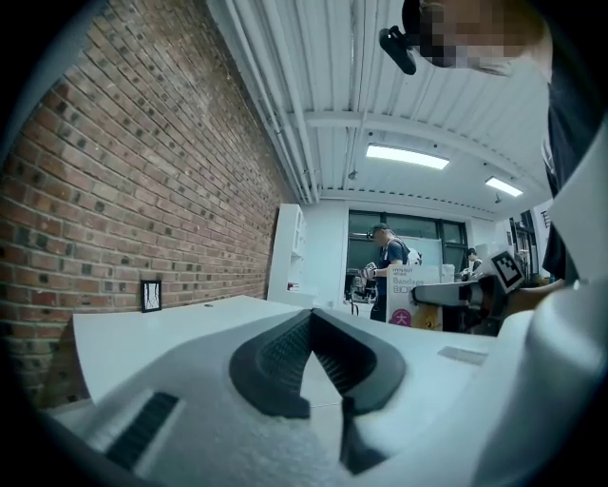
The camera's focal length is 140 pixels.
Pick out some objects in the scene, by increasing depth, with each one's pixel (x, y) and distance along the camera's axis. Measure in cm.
- white cardboard box: [402, 310]; 17.6 cm
- ceiling light: [373, 151]; 154.2 cm
- white shelf: [289, 259]; 180.3 cm

